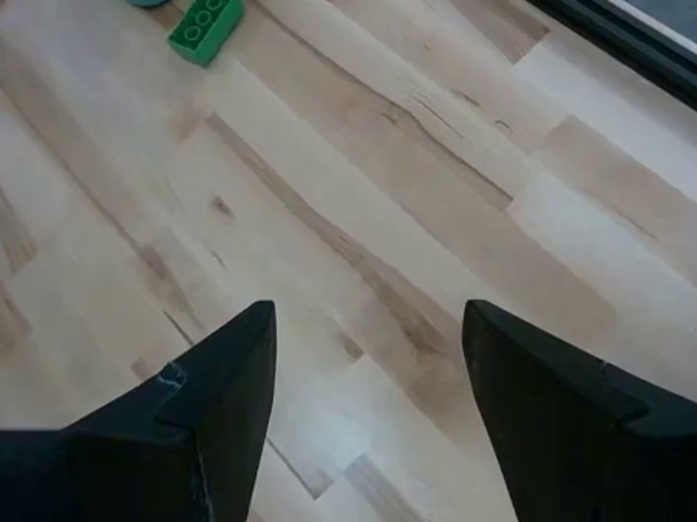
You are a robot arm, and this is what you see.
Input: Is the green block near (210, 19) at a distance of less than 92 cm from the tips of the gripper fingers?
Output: Yes
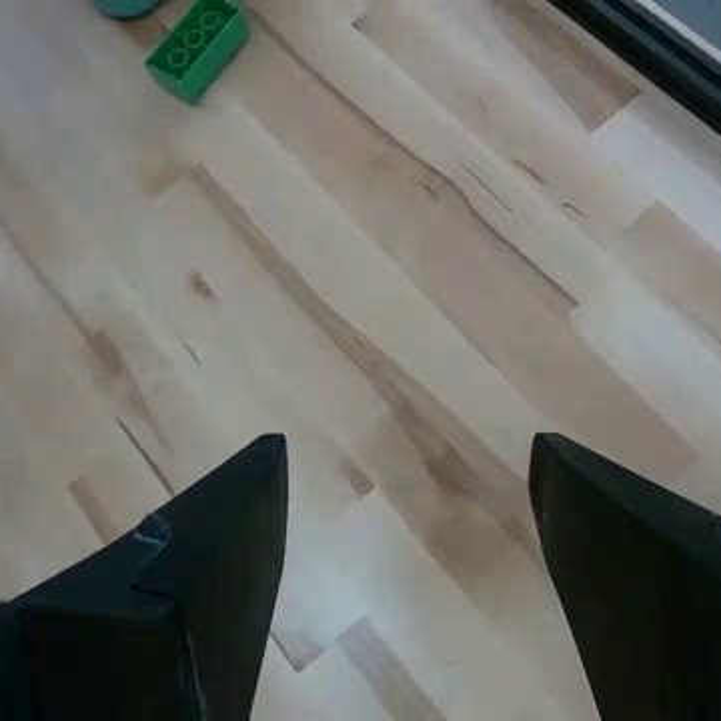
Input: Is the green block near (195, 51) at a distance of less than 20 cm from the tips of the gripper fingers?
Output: No
